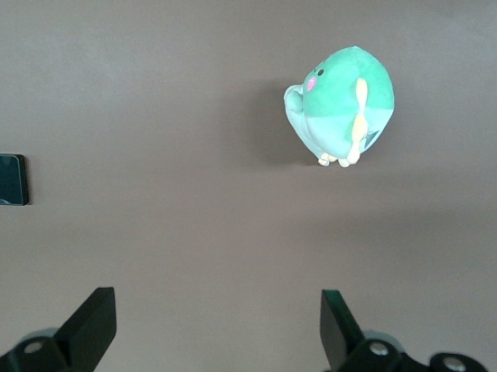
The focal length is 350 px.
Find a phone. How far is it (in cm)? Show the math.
Pixel: (1, 178)
Edge pixels: (1, 153), (1, 204)
Apparent size = 204 - 153 = 51 px
True size ≈ 8.5 cm
Distance = focal length * true size / apparent size = 350 * 8.5 / 51 = 58.3 cm
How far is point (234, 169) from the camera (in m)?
0.57
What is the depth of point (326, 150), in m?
0.43
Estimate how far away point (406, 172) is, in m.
0.57
